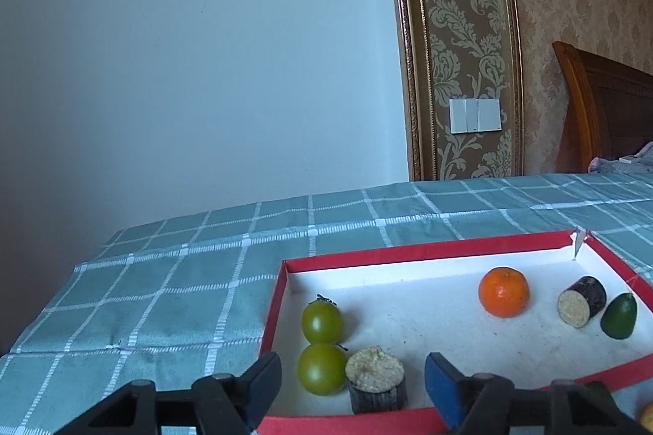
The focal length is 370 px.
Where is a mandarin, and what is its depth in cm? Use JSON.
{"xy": [503, 292], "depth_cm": 27.2}
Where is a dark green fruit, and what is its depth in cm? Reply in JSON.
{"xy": [620, 316], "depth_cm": 23.3}
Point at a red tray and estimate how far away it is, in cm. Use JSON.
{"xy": [414, 253], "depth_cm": 34.4}
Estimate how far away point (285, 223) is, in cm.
52.1
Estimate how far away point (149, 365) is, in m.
0.267
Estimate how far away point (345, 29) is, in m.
0.717
